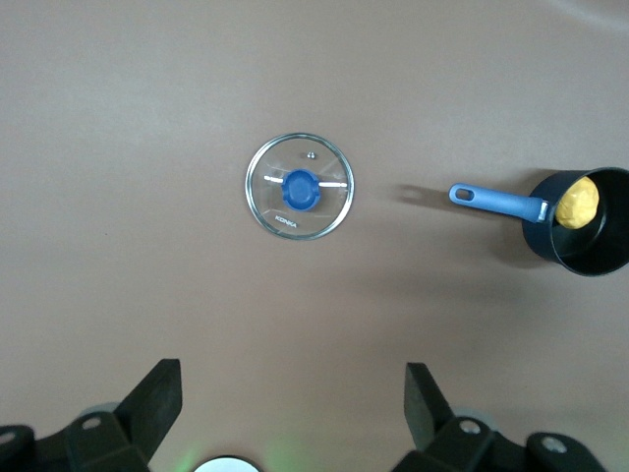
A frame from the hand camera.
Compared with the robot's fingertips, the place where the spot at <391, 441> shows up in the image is lower.
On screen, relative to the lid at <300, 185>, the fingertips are lower.
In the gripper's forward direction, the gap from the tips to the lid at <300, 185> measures 0.403m.
